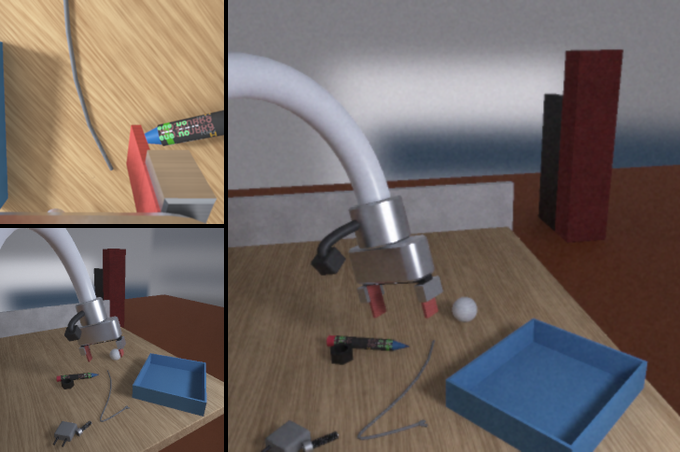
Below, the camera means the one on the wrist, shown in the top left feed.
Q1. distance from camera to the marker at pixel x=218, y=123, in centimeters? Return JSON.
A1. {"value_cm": 18}

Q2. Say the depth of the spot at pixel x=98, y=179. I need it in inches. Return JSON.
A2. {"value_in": 10}

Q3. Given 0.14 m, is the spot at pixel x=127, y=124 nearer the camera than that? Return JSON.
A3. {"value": false}

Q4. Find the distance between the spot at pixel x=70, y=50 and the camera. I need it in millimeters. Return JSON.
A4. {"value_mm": 190}

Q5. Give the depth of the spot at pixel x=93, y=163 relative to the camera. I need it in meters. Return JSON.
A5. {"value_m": 0.25}

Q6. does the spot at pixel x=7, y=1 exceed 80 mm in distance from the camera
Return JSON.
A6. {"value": true}

